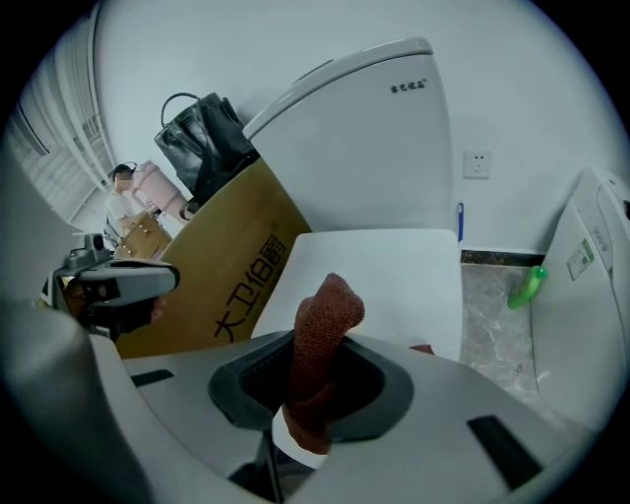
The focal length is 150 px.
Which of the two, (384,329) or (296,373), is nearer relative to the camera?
(296,373)

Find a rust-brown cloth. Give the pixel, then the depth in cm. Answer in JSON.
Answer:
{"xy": [323, 321], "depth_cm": 8.8}

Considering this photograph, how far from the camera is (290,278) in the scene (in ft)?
1.114

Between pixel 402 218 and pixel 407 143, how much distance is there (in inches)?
5.61

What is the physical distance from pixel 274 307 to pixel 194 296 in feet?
0.628

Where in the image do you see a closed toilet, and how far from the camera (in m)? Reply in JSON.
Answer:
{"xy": [389, 261], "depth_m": 0.239}

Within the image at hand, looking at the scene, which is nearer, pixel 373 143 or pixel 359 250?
pixel 373 143

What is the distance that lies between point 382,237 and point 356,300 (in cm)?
20.8

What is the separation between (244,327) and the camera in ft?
1.248

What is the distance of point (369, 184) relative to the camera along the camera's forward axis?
0.243m

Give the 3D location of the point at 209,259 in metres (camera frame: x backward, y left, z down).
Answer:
(-0.309, 0.248, 0.010)

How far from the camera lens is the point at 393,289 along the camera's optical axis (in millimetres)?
213

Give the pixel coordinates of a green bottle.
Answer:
[528,285]

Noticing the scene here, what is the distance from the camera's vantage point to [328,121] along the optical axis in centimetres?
18.1

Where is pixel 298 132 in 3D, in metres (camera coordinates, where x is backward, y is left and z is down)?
(-0.212, 0.026, -0.212)

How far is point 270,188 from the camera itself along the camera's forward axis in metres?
0.436

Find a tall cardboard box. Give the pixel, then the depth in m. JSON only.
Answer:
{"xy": [225, 272], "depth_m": 0.346}

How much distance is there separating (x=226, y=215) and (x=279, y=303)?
0.253 metres

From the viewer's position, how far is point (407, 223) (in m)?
0.271

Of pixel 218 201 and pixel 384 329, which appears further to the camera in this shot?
pixel 218 201

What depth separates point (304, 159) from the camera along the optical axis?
256mm
